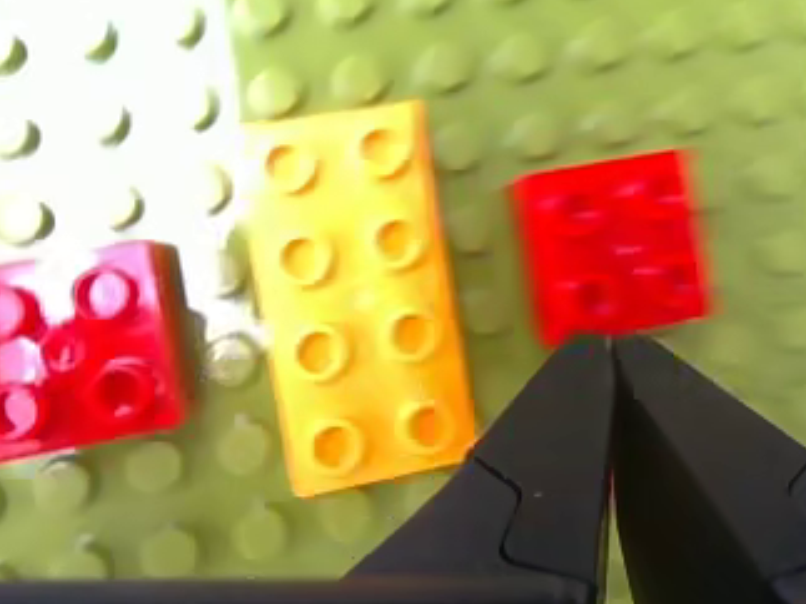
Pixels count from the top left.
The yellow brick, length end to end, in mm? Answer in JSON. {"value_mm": 64}
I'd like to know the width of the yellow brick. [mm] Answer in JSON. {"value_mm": 33}
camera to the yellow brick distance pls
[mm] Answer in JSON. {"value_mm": 173}
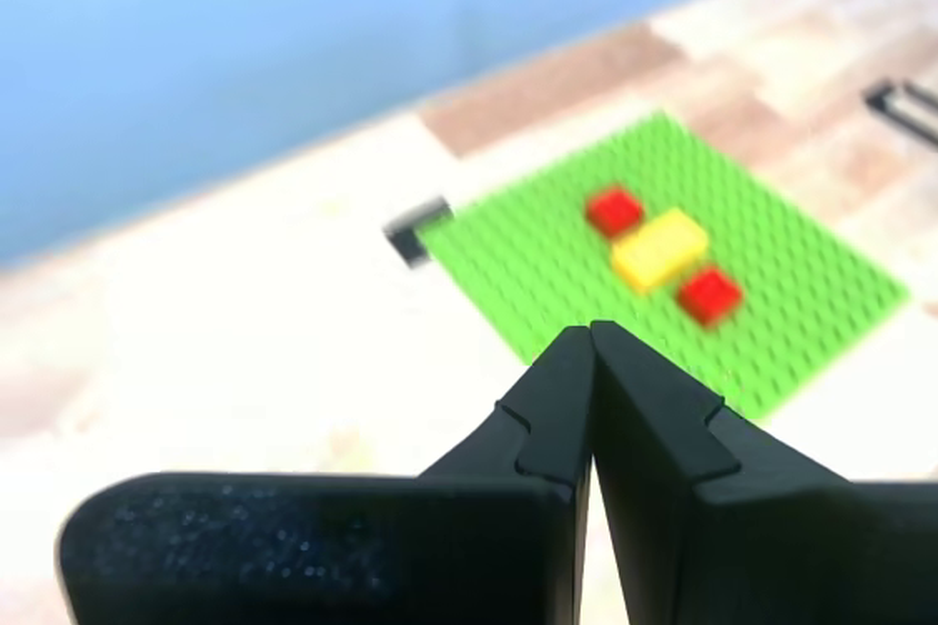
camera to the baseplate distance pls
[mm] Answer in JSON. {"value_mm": 479}
